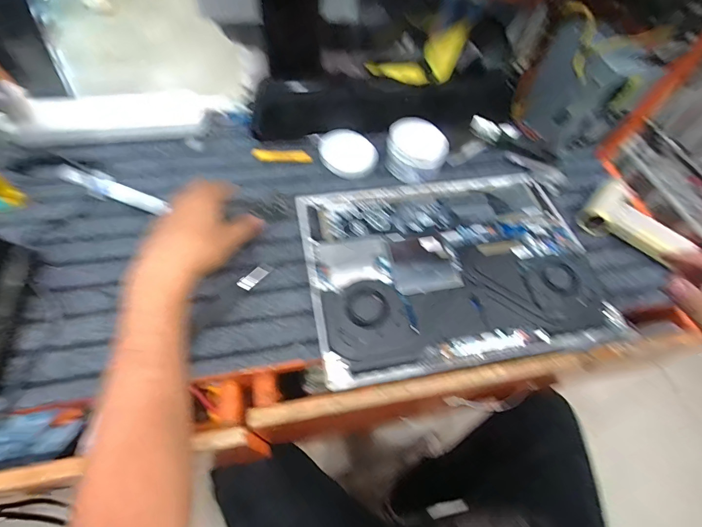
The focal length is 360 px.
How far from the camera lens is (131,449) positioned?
272 mm

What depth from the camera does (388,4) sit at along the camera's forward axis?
0.935 metres

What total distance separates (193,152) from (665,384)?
1290 mm

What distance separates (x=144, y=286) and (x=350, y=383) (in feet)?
0.716

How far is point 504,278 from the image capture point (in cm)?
44.5

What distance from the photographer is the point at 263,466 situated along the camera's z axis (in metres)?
0.566

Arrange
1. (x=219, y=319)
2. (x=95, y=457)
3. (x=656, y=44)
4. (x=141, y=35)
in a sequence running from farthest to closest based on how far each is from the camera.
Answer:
(x=141, y=35) > (x=656, y=44) > (x=219, y=319) > (x=95, y=457)

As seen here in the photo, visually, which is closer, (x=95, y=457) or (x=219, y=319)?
(x=95, y=457)

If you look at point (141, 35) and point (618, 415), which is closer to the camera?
point (618, 415)

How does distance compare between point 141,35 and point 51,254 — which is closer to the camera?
point 51,254

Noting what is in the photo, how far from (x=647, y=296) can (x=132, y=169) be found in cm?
72.7

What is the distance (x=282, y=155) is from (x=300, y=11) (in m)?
0.186

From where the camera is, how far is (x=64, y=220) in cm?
46.0

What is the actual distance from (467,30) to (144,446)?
0.640 metres

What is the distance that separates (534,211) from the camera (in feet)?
1.666

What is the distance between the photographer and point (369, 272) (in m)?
0.435

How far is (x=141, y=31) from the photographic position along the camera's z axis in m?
2.077

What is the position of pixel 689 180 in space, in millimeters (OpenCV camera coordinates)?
(863, -212, 922)

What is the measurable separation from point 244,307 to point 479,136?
17.46 inches

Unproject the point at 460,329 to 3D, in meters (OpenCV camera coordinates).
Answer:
(0.124, 0.075, 0.408)

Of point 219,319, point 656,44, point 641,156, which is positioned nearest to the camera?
point 219,319

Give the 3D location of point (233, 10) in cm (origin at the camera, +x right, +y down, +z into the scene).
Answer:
(-15.5, -33.4, 47.6)

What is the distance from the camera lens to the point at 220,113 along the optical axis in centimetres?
58.2
